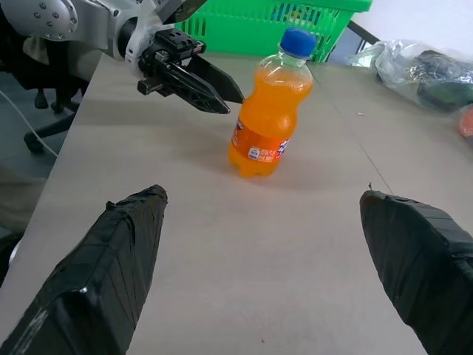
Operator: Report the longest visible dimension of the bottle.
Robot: 15.6 centimeters.
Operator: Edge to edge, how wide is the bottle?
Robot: 4.9 centimeters.
